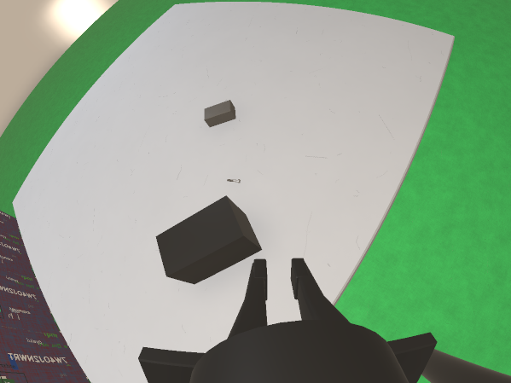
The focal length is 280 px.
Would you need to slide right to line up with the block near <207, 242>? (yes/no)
No
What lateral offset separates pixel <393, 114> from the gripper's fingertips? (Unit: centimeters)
17.2 cm to the right
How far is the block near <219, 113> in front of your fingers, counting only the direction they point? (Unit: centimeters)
30.1 cm
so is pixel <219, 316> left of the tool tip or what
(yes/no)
Yes
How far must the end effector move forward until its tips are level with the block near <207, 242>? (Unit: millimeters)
133 mm
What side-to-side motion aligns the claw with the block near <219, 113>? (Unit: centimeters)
6.6 cm to the left
